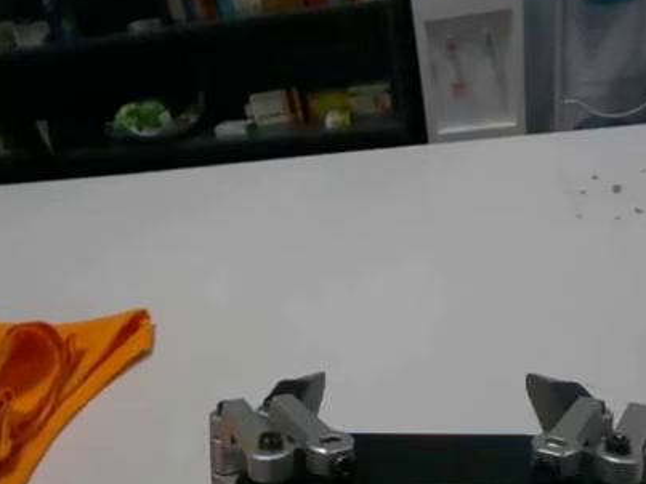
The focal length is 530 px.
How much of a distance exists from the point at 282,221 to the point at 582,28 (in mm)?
1562

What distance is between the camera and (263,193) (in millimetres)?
624

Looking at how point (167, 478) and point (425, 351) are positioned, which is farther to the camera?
point (425, 351)

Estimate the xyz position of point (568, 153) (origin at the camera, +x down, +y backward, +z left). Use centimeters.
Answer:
(-9.6, -54.0, -26.1)

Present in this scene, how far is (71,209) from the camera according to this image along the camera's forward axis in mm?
708

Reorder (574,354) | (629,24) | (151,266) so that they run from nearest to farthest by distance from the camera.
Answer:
(574,354) < (151,266) < (629,24)

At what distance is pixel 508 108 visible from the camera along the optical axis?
1.52 meters

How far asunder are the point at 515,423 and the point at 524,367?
43 millimetres

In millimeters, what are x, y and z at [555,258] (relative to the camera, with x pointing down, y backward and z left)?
(13, -391, -180)

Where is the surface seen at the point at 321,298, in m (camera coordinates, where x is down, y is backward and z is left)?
(0.045, -0.421, 0.000)

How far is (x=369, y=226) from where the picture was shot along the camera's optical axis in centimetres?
49.9

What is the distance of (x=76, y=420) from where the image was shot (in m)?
0.37

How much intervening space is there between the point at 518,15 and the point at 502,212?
113.2 cm

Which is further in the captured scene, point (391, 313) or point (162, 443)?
point (391, 313)

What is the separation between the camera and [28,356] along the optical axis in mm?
401

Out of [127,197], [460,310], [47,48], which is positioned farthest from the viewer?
[47,48]

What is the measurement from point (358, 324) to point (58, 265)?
35.3 centimetres

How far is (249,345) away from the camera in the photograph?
0.39 m

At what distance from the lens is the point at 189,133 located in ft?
6.82

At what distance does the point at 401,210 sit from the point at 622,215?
20.0 cm

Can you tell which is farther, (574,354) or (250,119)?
(250,119)

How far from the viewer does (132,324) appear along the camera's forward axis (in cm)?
43.7

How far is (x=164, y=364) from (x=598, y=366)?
295mm
